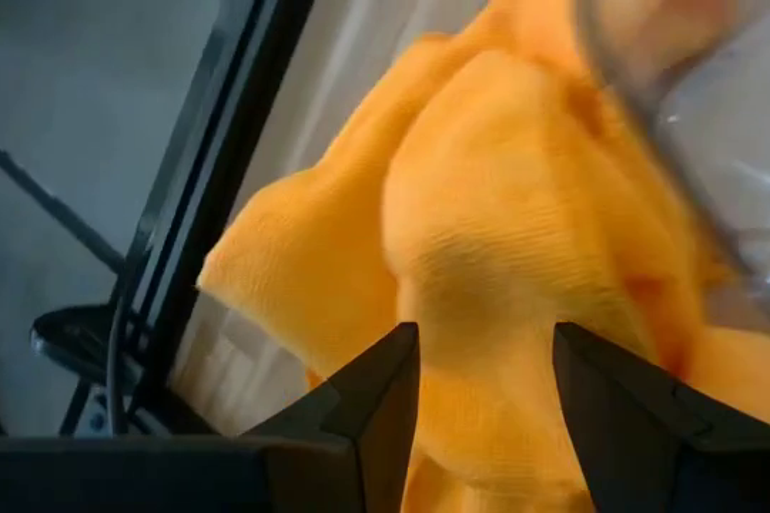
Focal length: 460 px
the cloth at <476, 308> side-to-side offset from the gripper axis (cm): left by 0.2
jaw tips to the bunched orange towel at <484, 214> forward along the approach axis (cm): 1.5
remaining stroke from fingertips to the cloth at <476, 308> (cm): 1.5
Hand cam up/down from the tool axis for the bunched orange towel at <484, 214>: up
